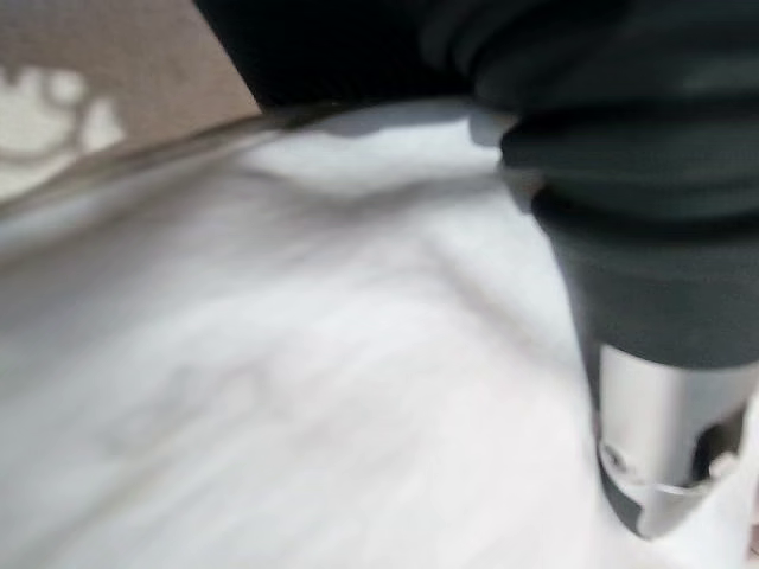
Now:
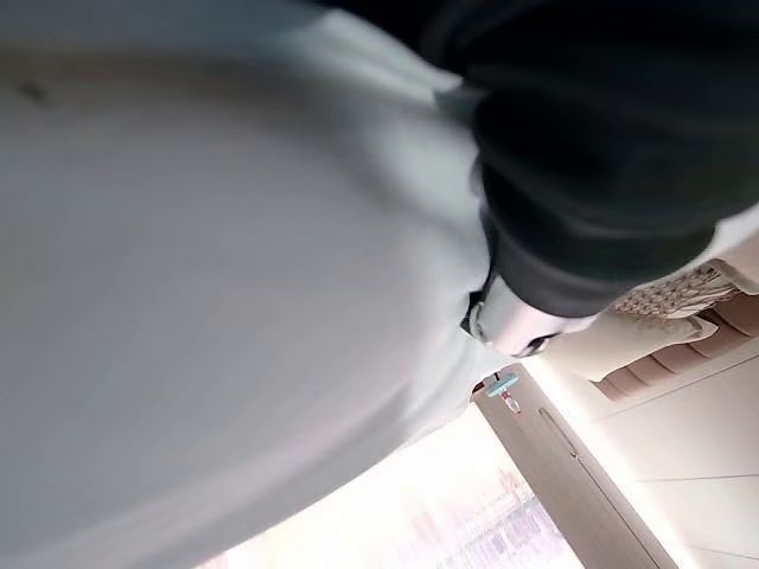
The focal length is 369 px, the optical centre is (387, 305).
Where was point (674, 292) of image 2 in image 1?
out of view
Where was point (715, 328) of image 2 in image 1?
out of view
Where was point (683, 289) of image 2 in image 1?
out of view
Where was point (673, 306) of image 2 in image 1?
out of view
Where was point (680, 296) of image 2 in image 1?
out of view
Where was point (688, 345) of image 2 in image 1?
out of view
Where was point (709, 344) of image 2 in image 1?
out of view
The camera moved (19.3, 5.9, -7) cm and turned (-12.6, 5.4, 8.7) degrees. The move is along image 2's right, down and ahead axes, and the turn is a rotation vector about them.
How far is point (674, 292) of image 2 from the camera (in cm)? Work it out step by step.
Match in image 1: out of view, so can't triangulate
Depth by eye ≈ 99.4 cm
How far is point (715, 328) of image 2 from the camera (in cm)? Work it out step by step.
Match in image 1: out of view, so can't triangulate
Depth by eye ≈ 106.2 cm
